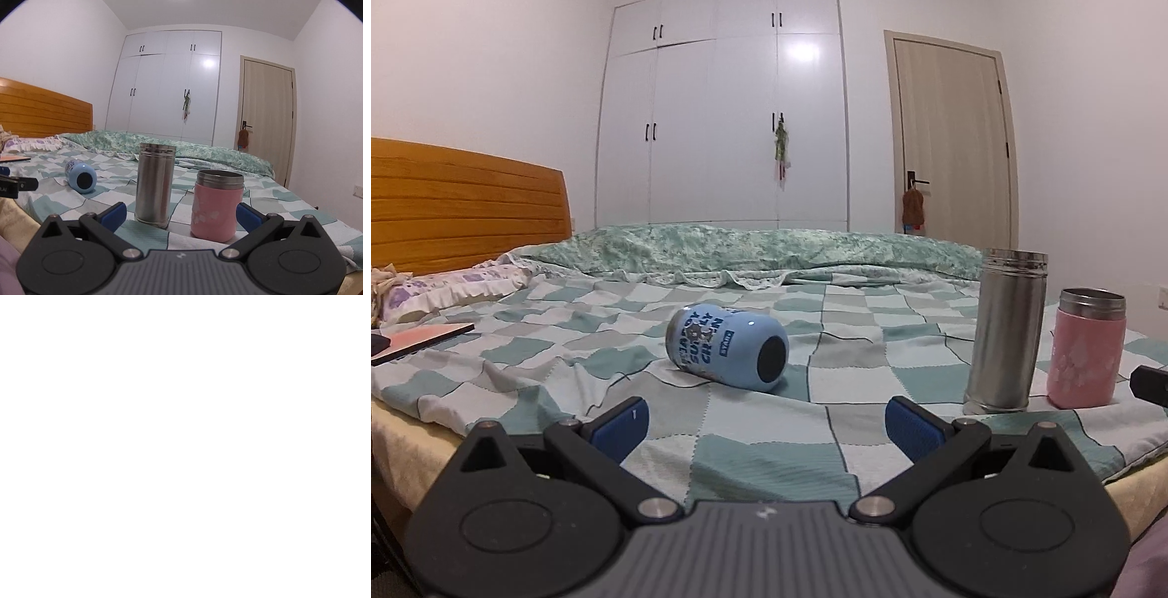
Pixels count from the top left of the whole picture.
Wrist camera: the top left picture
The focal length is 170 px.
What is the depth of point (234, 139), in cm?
225.1
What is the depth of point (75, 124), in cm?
178.1
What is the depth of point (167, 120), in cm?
238.5
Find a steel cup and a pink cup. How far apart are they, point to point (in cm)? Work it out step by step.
Steel cup: at (155, 186), depth ≈ 27.1 cm
Pink cup: at (217, 207), depth ≈ 24.0 cm
Gap across the image ≈ 9.8 cm
Depth gap = 27.1 − 24.0 = 3.1 cm
Distance = √(gap across the image² + depth gap²) = √(9.8² + 3.1²) = 10.3 cm
